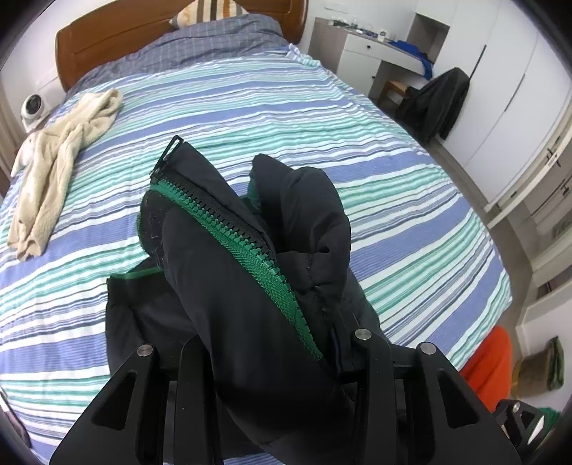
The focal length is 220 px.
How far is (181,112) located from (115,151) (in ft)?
0.779

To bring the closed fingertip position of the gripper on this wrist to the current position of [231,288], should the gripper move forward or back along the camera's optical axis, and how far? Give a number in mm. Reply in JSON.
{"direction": "back", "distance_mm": 44}

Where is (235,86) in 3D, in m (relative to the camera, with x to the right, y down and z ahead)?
(-0.182, -0.563, 0.667)

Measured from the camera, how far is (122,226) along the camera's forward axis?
334 millimetres

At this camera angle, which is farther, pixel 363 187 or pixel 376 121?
pixel 376 121

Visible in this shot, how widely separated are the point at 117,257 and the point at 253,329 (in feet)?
1.178

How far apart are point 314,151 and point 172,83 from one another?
0.691 metres

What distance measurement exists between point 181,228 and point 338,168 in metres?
0.464

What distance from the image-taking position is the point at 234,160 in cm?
46.9

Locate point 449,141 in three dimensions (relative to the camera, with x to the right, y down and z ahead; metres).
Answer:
(1.687, -0.986, 1.632)

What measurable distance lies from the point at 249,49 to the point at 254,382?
1.338 metres

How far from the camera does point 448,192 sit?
1.808 feet

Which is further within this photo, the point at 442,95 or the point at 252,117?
the point at 442,95

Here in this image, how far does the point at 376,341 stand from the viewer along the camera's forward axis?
7.4 cm

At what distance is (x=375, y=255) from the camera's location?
1.256 feet

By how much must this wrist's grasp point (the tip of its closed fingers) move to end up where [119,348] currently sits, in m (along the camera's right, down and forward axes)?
(-0.227, 0.117, 0.081)

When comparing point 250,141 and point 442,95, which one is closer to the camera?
point 250,141

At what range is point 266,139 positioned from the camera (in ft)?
1.714

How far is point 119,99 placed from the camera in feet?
1.809

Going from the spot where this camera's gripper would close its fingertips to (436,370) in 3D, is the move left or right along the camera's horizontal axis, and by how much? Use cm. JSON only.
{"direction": "right", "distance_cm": 5.2}

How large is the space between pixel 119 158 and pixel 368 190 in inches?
24.67

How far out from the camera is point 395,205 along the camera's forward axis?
0.463 metres

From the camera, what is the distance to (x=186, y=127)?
51.0 cm

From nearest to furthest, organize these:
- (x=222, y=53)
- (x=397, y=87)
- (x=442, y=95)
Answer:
(x=222, y=53), (x=442, y=95), (x=397, y=87)

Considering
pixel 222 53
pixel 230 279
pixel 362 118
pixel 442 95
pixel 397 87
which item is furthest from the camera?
pixel 397 87

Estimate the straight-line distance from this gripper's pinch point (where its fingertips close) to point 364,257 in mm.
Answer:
284

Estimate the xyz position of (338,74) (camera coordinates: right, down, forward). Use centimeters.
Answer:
(40.3, -122.8, 129.4)
